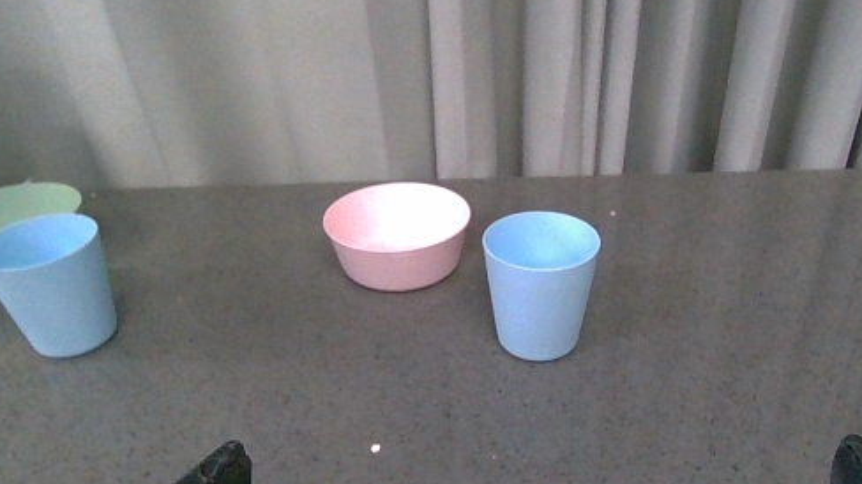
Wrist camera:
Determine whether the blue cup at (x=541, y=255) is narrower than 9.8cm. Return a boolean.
True
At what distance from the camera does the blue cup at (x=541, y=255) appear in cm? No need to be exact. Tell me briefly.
51cm or so.
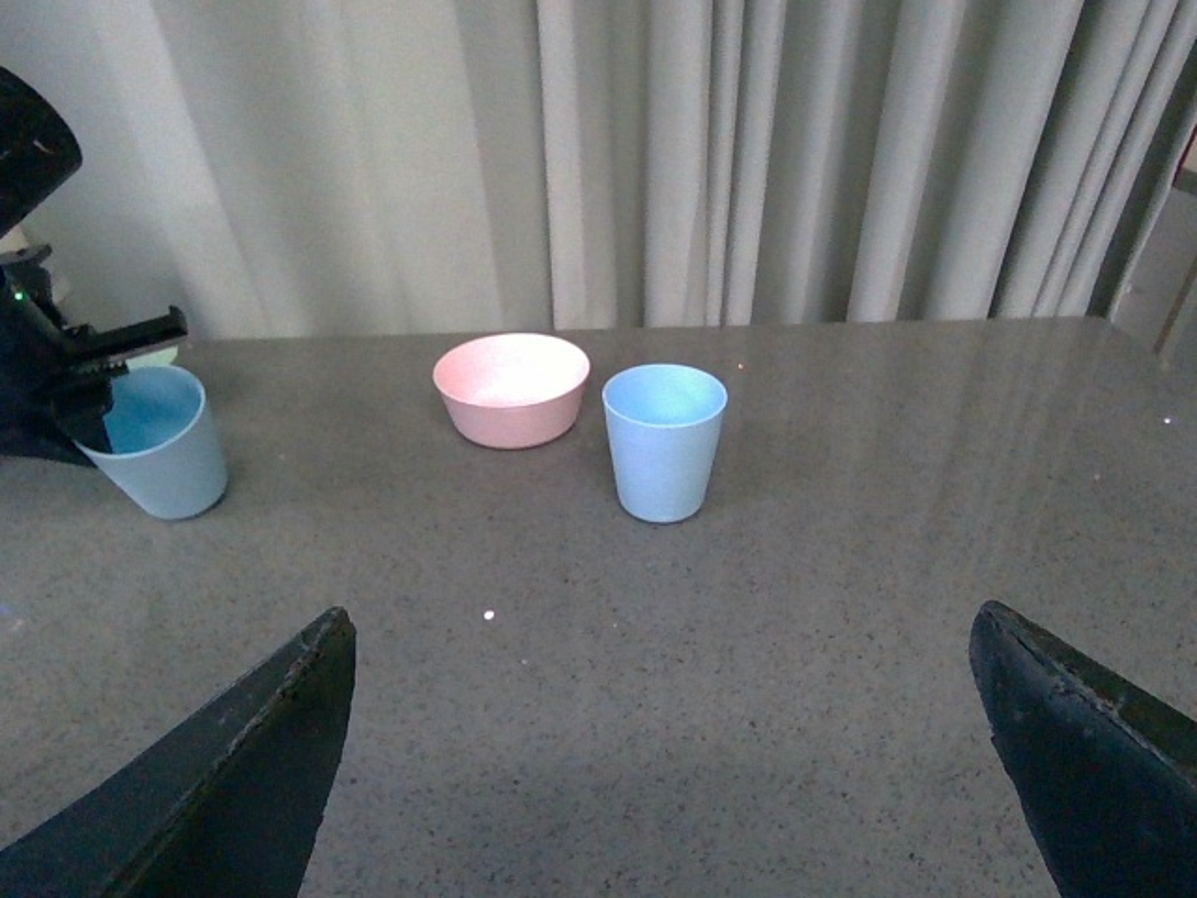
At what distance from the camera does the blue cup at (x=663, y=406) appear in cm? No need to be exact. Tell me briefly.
51cm or so.
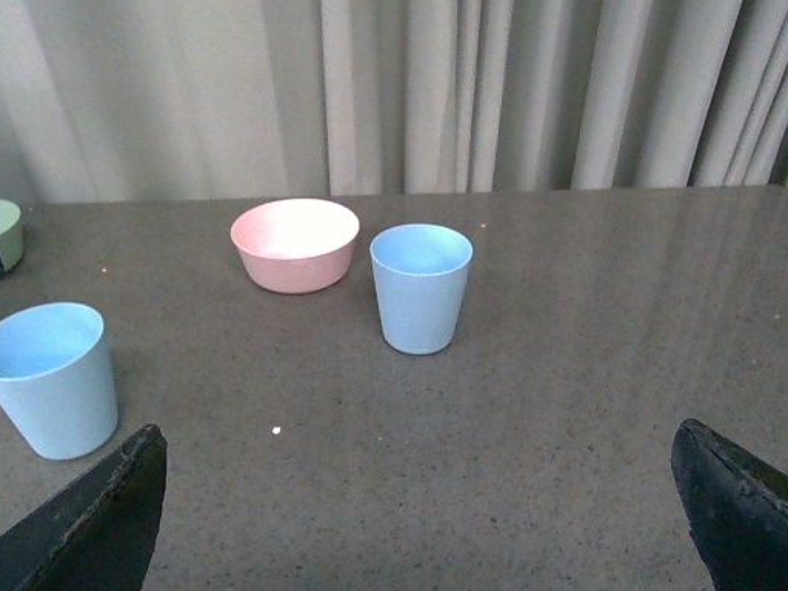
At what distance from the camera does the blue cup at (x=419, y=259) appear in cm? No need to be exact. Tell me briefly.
51cm or so.
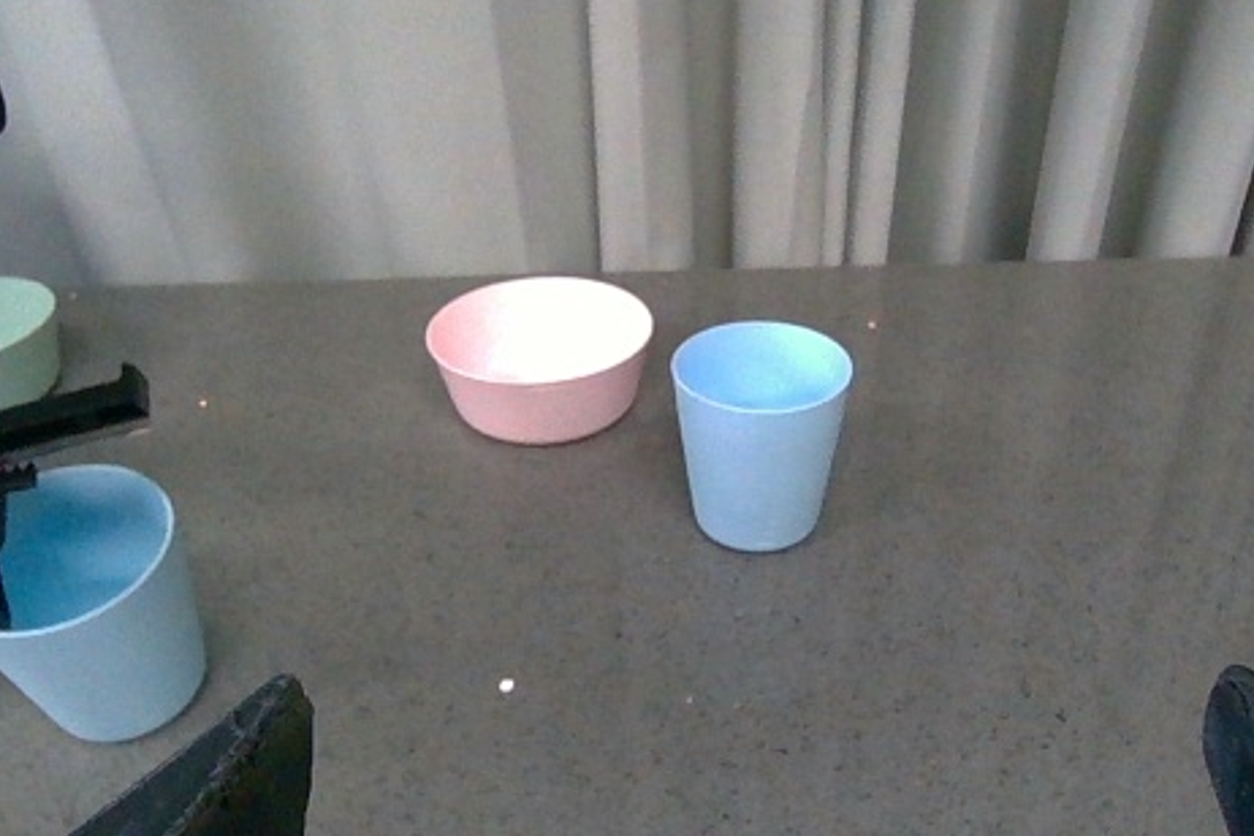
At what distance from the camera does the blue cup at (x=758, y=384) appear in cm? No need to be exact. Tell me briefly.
51cm or so.
